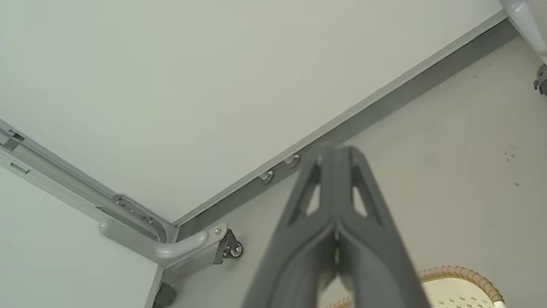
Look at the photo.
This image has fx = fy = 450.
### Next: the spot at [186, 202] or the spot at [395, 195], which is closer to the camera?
The spot at [395, 195]

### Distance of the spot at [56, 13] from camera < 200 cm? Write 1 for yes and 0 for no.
1

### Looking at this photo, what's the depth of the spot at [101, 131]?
101.4 cm

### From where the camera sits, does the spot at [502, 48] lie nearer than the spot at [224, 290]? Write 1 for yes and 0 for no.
1

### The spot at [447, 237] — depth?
66.4 cm

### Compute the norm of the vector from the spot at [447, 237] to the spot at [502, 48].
39.5 cm

